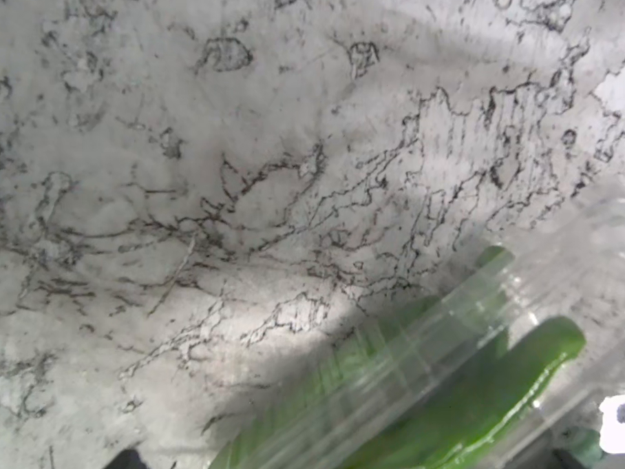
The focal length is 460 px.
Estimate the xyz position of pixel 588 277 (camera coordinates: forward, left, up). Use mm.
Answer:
(155, -94, -13)

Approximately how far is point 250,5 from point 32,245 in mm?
86

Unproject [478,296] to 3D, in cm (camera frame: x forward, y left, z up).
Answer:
(15.0, -5.4, -1.9)

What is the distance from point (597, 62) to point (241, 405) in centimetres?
15.0

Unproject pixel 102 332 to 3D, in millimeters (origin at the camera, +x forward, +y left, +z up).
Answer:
(138, 61, -26)

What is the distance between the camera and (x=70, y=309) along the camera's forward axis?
5.35 inches

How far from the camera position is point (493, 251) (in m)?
0.148

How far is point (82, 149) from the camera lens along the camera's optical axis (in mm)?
126

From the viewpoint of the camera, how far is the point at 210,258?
0.137m

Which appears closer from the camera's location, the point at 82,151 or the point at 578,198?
the point at 82,151

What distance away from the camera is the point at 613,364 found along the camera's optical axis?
0.534ft

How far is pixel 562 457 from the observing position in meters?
0.090

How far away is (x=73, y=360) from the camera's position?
13.9cm

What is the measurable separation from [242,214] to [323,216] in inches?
0.94

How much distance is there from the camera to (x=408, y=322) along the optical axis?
0.479 feet

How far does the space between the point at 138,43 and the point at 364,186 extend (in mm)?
72

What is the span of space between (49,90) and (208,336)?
0.077m

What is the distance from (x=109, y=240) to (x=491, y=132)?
117 millimetres

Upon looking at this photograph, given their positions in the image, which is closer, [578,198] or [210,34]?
[210,34]

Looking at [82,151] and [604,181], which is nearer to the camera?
[82,151]

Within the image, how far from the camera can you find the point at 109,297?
13.7cm
